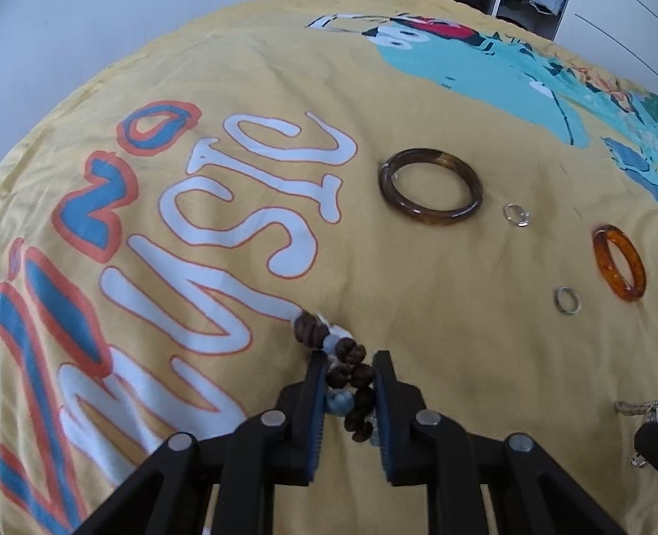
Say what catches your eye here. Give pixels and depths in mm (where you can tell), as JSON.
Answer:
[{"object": "amber bangle", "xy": [619, 262]}, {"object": "brown beaded bracelet", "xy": [343, 368]}, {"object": "dark brown bangle", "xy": [431, 186]}, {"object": "yellow bedspread", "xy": [254, 91], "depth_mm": 257}]

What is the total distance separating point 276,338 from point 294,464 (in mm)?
77

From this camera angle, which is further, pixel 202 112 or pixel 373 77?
pixel 373 77

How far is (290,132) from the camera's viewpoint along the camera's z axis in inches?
8.74

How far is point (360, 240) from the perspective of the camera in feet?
0.578

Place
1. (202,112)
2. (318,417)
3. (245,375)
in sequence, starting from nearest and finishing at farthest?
(318,417)
(245,375)
(202,112)

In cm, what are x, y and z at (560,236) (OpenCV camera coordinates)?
(17.6, -2.6, 18.6)

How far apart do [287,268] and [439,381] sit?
9.7cm

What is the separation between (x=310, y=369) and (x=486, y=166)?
0.700 ft

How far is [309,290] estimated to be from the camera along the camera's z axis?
156 mm

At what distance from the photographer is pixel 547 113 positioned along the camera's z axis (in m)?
0.295

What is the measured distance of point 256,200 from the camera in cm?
18.5

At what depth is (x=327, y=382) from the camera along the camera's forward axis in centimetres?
10.7

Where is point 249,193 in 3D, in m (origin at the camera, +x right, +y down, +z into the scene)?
(-0.051, -0.047, 0.188)

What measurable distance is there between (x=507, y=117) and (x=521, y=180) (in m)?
0.110

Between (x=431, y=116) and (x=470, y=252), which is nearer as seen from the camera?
(x=470, y=252)

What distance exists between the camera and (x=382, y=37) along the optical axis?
382 mm

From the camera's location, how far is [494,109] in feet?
0.890
